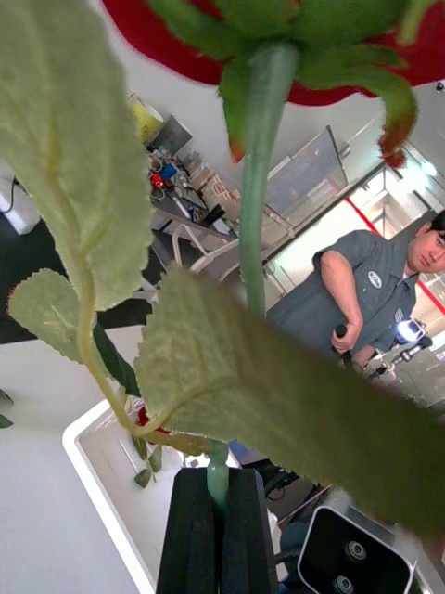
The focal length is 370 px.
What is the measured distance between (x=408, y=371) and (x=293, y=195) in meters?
2.844

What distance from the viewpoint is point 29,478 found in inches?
21.06

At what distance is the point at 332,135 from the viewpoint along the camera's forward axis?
12.310 feet

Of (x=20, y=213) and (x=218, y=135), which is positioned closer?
(x=20, y=213)

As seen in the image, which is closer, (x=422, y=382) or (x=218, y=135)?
(x=218, y=135)

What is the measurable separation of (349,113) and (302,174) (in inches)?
29.47

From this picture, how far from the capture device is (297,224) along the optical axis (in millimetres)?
5337

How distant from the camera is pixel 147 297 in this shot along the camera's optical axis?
2.477 meters

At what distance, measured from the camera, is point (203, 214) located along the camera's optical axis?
100.02 inches

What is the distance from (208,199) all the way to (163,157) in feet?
1.674

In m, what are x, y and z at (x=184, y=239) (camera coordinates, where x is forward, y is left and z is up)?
(2.502, 0.244, 0.393)

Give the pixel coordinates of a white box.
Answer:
(82, 446)

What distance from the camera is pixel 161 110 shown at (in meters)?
2.357

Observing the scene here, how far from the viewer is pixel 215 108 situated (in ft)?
8.548

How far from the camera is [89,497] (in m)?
0.587

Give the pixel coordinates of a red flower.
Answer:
[149,38]

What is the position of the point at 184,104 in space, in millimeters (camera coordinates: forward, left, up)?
(2423, 238, 1293)

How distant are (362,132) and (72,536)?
4.698m

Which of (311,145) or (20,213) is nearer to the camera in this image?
(20,213)
